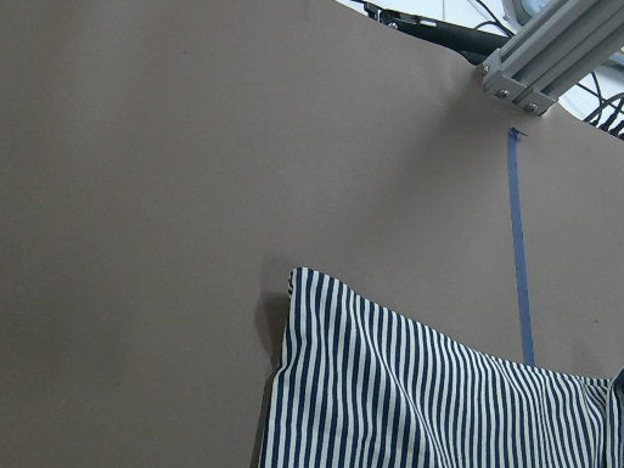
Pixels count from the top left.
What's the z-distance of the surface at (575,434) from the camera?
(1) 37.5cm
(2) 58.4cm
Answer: 1
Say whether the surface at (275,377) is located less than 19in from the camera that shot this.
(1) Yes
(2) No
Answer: 1
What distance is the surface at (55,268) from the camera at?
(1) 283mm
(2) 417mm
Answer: 1
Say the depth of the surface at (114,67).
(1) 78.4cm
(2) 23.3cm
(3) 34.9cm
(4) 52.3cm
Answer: 3
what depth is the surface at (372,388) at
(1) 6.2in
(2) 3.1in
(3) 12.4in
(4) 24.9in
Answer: 3
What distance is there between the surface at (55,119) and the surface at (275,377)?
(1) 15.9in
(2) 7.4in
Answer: 2
